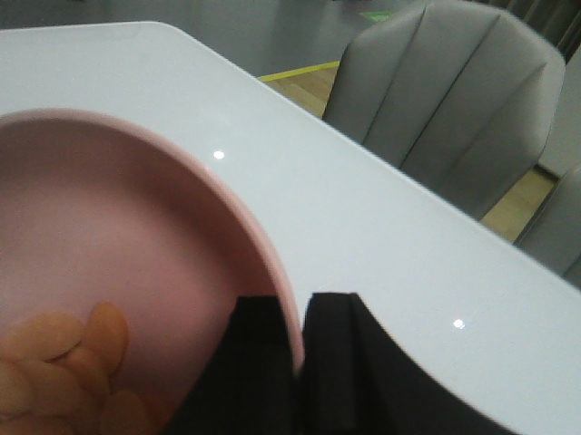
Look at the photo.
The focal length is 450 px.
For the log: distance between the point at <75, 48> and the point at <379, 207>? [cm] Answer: 47.1
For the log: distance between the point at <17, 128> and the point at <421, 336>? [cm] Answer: 37.5
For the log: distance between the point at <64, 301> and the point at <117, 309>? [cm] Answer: 1.9
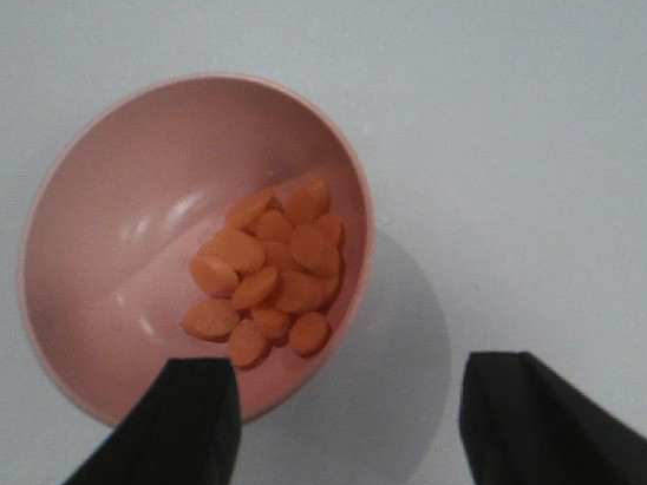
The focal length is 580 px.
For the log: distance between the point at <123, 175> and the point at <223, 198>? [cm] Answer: 4.3
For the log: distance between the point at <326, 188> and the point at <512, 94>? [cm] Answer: 10.3
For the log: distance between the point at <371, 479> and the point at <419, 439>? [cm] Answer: 2.5
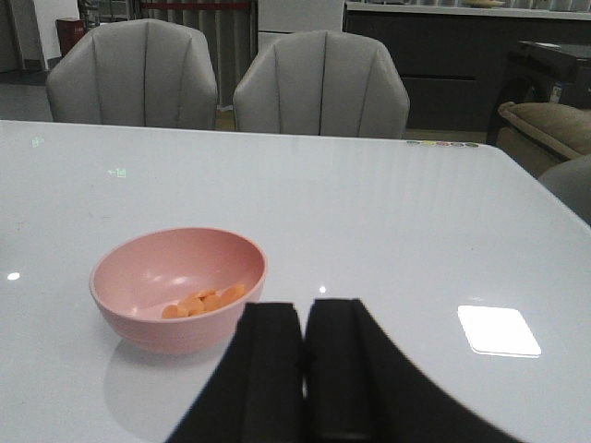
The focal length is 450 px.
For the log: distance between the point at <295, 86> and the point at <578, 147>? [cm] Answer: 77.0
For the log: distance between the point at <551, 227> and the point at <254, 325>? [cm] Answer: 58.5
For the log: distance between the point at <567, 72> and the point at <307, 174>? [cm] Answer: 130.9
